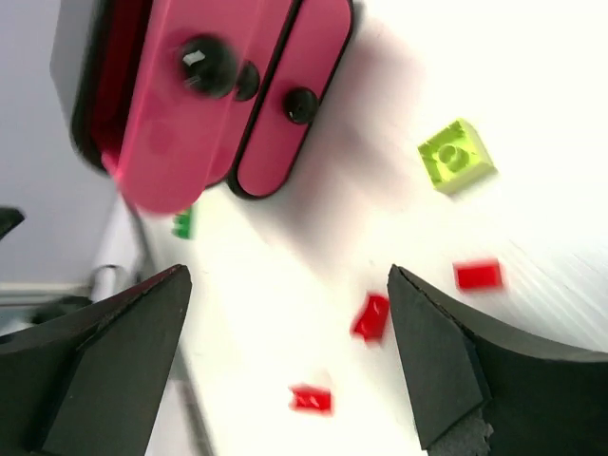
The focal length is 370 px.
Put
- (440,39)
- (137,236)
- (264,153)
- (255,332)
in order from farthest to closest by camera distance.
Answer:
(137,236) → (255,332) → (264,153) → (440,39)

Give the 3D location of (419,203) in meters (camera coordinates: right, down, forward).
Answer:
(0.079, -0.020, 0.255)

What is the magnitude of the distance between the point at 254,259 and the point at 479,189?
240mm

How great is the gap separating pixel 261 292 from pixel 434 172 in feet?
0.722

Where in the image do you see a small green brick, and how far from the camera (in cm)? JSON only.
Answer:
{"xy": [182, 223], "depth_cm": 53.5}

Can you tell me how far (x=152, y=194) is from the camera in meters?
0.210

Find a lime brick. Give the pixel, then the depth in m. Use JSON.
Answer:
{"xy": [456, 157], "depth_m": 0.214}

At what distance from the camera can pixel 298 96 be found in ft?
0.977

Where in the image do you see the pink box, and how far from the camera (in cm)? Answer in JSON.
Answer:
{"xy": [171, 123], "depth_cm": 19.6}

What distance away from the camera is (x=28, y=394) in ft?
0.208

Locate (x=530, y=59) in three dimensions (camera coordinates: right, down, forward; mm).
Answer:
(129, -99, 209)

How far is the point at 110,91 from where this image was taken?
9.69 inches

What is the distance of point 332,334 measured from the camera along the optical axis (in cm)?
30.2

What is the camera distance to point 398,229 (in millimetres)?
265

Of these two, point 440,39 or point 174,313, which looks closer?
point 174,313

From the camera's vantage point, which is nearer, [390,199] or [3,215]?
[390,199]

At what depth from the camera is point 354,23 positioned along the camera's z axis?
12.43 inches

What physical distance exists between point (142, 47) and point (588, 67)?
0.263 m

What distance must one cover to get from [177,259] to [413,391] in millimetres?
476

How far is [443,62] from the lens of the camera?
0.820 ft
